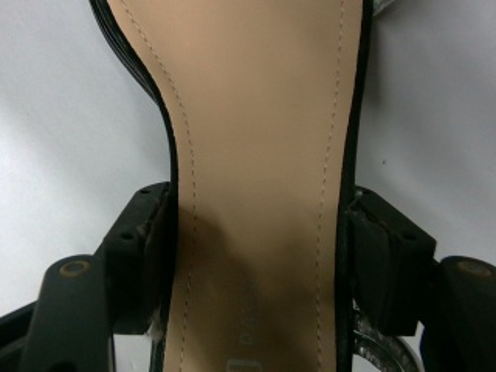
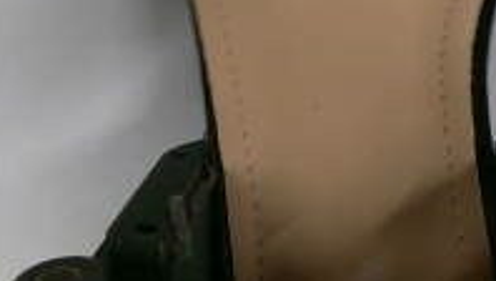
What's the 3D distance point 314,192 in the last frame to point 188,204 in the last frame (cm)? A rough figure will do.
2 cm
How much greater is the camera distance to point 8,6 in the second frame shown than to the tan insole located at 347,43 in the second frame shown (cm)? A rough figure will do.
4 cm
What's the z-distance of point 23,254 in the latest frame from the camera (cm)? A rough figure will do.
13 cm
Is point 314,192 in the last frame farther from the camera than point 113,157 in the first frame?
No
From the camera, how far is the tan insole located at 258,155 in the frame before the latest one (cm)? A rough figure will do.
8 cm
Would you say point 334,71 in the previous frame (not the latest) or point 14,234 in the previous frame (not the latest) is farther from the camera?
Point 14,234 in the previous frame (not the latest)
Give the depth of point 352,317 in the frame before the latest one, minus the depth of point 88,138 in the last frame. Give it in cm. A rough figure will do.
-5 cm
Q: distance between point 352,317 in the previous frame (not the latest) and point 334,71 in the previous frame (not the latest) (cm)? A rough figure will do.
6 cm
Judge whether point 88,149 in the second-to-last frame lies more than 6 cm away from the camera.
Yes
